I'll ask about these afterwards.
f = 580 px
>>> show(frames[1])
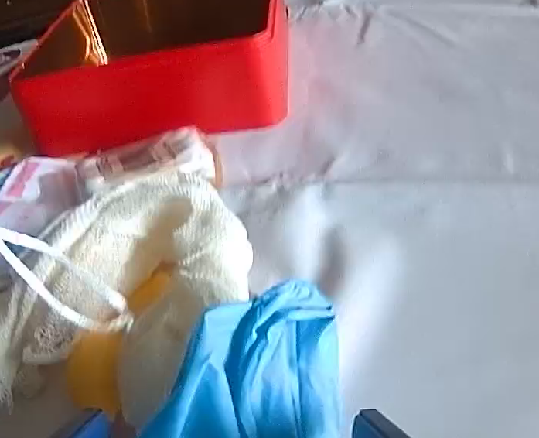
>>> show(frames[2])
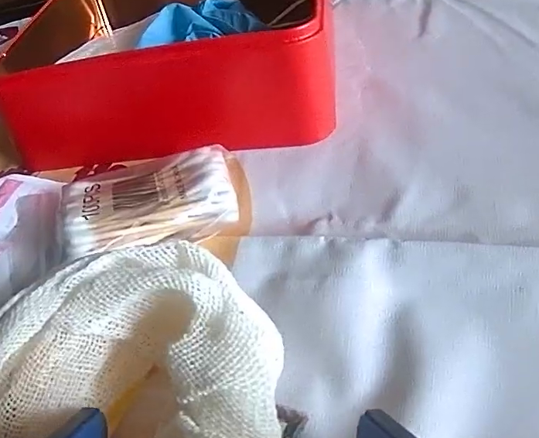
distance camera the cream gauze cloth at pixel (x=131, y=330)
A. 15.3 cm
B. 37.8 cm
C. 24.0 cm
A. 15.3 cm
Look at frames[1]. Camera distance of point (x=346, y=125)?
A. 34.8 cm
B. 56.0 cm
A. 34.8 cm
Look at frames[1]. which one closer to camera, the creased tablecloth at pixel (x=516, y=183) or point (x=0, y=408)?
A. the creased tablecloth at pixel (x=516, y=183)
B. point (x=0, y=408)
B. point (x=0, y=408)
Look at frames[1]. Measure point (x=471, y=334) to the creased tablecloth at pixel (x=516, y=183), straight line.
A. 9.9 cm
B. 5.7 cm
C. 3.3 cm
A. 9.9 cm
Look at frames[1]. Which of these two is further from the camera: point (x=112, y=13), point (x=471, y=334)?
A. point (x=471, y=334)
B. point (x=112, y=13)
B. point (x=112, y=13)
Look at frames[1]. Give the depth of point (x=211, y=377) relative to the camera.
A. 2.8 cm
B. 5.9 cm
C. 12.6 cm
C. 12.6 cm
